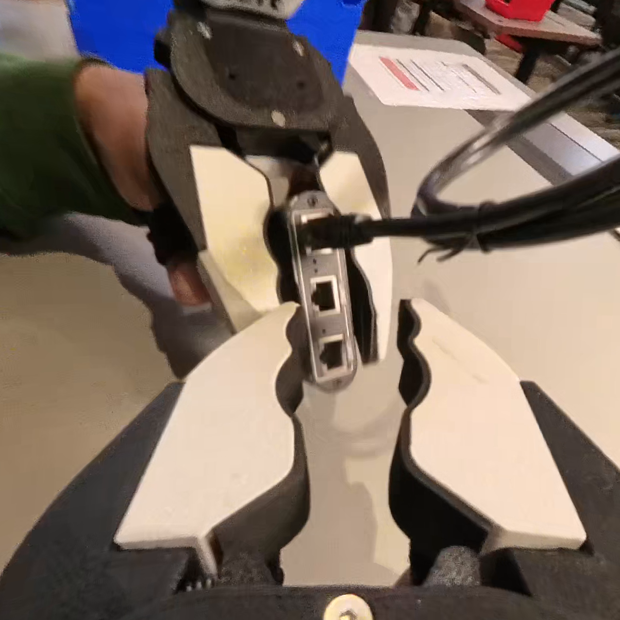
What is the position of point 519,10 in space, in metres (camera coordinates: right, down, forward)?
(1.080, -1.504, 2.085)

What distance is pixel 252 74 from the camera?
177 mm

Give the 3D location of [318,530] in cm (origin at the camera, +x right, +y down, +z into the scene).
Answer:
(0.6, 10.3, 18.7)

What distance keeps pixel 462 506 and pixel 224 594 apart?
0.121 ft

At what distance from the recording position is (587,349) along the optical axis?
0.282m

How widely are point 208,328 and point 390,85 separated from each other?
0.497 metres

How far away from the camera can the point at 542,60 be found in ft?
13.473

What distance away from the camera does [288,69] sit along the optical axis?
0.186 metres

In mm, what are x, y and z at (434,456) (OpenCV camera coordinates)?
(23, 27, 72)

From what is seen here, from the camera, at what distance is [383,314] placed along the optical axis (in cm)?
17.0

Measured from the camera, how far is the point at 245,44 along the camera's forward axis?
0.181m

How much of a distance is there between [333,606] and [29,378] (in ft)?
0.763

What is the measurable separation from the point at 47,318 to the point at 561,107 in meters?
0.270

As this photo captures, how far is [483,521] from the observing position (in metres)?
0.060

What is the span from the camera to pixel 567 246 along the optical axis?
1.216 ft

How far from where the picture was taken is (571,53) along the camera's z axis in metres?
3.961
